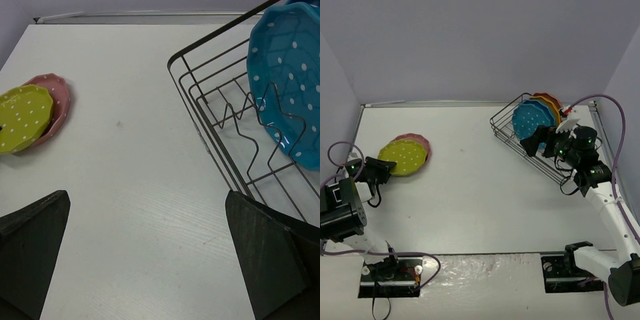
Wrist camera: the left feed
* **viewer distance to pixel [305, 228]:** 0.09 m
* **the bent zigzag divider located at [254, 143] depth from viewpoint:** 0.41 m
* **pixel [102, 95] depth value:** 0.56 m
